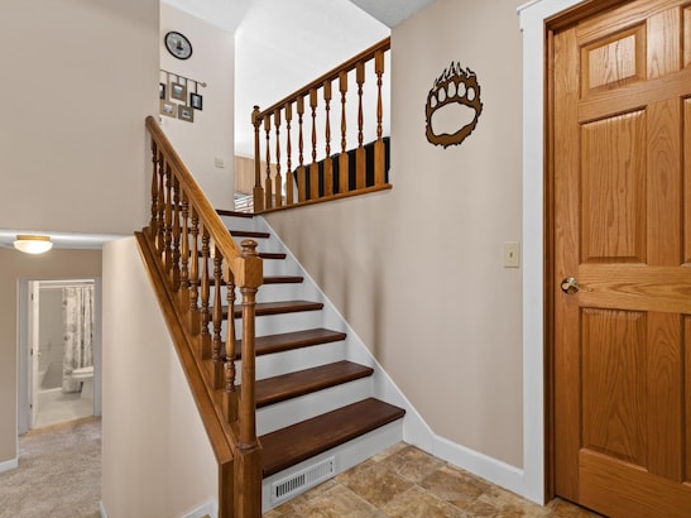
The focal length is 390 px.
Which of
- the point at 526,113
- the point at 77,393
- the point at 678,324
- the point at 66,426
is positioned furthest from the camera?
the point at 77,393

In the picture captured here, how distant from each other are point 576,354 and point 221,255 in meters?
1.53

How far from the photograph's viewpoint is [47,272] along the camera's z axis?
4.66m

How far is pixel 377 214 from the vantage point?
2.37m

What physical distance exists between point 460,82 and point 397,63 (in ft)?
1.64

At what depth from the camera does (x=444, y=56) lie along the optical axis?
1.98m

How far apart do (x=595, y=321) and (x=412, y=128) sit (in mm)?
1325

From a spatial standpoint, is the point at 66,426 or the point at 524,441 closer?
the point at 524,441

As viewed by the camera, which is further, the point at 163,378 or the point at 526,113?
the point at 163,378

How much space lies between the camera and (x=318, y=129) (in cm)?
689

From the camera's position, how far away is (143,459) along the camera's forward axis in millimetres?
2422

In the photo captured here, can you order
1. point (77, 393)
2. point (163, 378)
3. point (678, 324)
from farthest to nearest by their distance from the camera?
point (77, 393) > point (163, 378) > point (678, 324)

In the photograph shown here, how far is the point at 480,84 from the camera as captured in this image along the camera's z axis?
71.4 inches

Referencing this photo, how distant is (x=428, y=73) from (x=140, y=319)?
2.18 m

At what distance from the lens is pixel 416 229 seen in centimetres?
212

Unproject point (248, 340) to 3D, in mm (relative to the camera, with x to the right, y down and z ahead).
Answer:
(-365, 307, 1466)

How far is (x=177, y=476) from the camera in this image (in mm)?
1919

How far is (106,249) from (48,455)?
3.38 m

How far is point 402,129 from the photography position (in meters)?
2.21

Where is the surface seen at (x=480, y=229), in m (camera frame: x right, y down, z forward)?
(0.64, -0.14, 1.81)

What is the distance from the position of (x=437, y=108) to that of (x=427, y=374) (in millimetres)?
1416

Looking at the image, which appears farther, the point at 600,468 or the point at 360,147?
the point at 360,147

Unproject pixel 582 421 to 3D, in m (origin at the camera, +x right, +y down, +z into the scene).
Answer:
(0.97, 0.66, 1.55)
